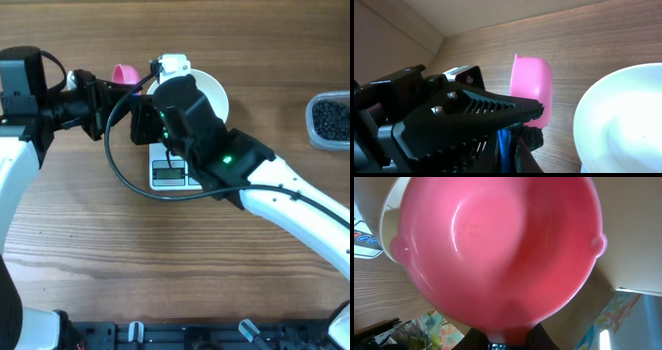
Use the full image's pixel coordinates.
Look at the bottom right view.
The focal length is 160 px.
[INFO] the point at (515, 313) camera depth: 8.2 cm
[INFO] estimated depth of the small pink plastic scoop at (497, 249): 9.0 cm
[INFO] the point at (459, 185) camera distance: 7.8 cm
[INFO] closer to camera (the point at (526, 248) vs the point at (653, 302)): the point at (526, 248)
